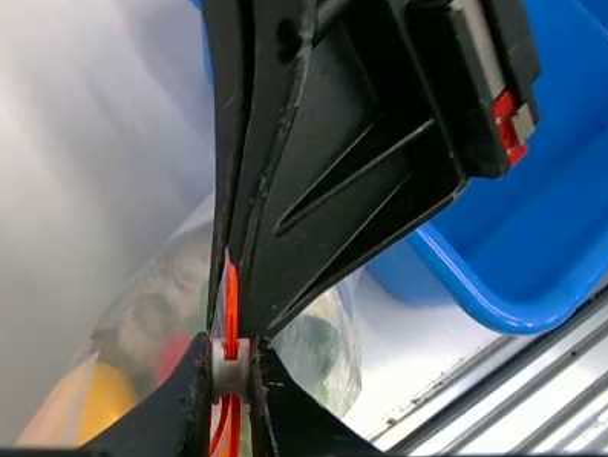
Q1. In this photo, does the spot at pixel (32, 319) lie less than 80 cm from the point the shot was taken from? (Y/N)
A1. Y

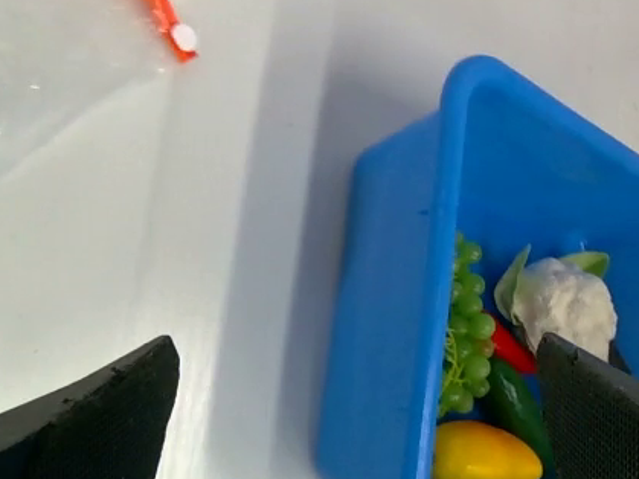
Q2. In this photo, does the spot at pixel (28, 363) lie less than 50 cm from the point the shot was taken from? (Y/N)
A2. Y

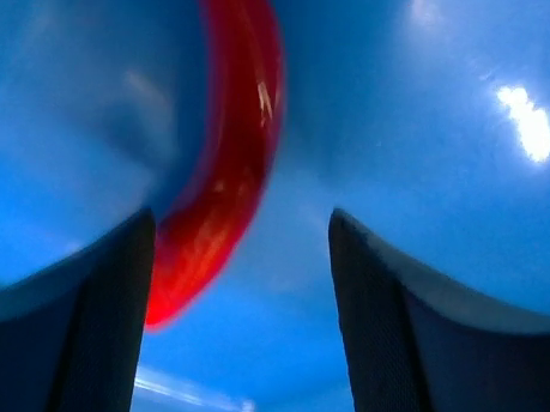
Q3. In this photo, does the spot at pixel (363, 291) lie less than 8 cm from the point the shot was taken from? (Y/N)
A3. N

